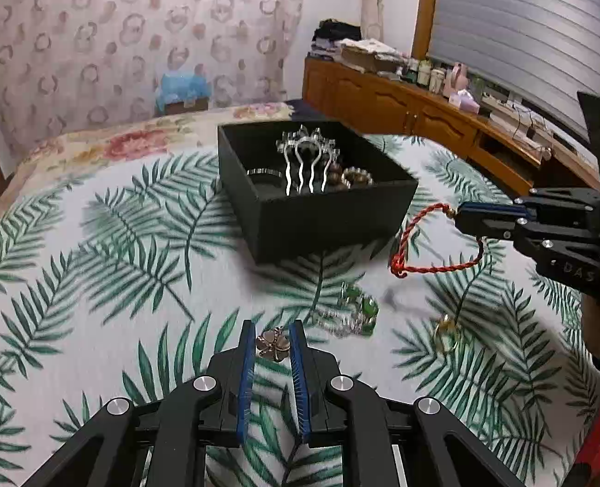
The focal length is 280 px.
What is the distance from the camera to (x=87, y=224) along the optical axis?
0.201 metres

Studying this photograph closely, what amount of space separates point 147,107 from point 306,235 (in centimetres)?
203.4

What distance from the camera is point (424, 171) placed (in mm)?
351

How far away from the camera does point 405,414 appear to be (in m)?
0.065

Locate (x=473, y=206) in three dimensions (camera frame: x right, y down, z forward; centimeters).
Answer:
(11.9, -2.6, 16.8)

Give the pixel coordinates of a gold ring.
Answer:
(445, 330)

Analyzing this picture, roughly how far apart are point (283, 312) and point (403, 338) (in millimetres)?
79

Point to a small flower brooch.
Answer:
(272,345)

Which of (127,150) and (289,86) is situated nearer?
(127,150)

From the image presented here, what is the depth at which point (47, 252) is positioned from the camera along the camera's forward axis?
0.171 metres

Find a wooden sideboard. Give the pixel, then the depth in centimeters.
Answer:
(412,111), 134.4 centimeters

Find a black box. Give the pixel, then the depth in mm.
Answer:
(320, 217), 184 mm

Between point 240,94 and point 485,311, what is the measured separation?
2.159m

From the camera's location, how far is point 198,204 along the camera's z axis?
0.772 ft

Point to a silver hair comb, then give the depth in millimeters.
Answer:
[306, 162], 272 millimeters

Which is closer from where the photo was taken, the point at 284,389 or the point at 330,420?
the point at 330,420

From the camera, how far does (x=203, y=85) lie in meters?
1.695

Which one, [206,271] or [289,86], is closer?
[206,271]

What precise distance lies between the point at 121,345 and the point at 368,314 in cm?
15.4

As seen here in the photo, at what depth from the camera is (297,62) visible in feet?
6.440

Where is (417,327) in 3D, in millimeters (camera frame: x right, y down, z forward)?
(80, 55, 174)

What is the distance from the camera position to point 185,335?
0.148m
